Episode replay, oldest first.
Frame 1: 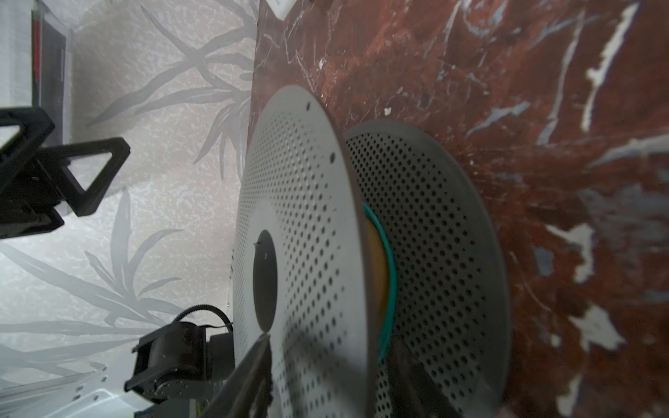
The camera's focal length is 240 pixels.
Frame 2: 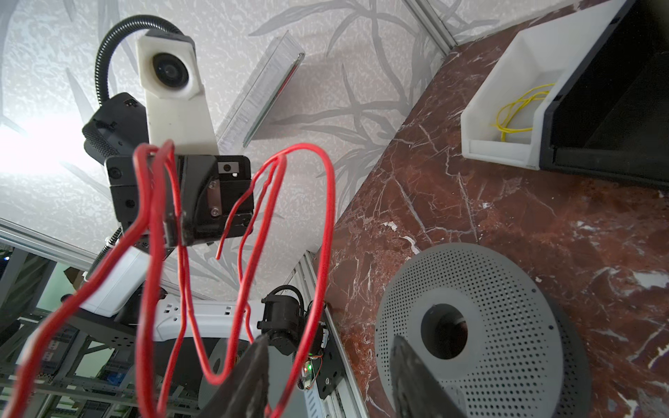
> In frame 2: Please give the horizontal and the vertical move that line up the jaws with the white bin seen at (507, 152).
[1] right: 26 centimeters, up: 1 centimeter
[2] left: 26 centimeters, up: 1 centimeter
[1]
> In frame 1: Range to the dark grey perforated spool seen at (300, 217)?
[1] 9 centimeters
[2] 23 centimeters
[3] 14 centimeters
[1]
